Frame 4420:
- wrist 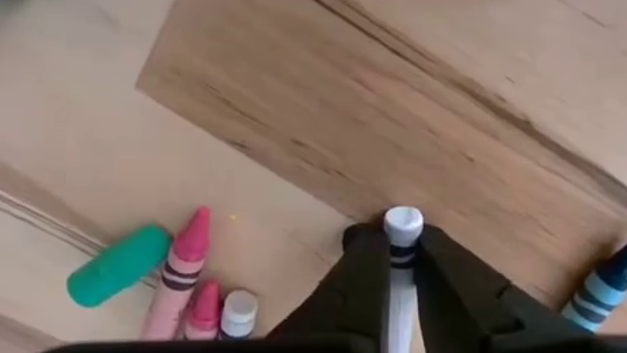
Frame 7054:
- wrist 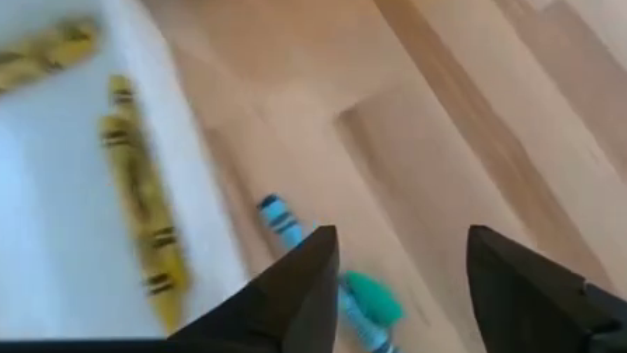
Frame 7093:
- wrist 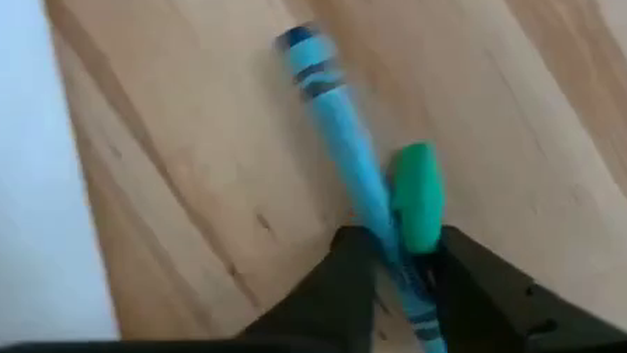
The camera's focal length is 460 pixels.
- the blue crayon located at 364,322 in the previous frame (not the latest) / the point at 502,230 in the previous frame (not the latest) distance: 6cm
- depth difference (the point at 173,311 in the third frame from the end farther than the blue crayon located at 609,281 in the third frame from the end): 2cm
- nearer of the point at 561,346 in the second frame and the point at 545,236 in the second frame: the point at 561,346 in the second frame
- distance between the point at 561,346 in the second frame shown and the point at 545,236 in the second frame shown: 12cm
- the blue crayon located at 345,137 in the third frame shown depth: 9cm
